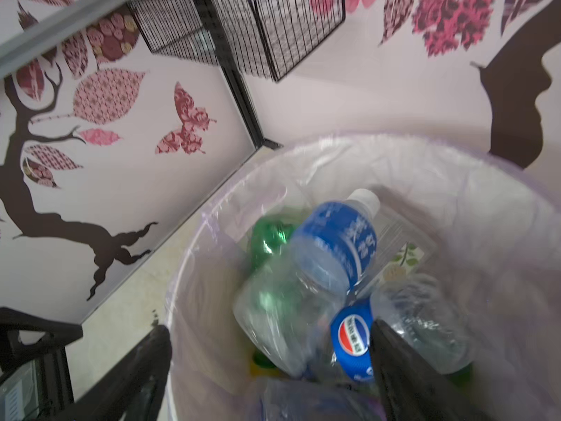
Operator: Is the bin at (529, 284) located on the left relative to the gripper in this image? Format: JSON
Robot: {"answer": false}
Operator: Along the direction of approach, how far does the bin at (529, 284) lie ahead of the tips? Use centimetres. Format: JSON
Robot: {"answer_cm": 5.4}
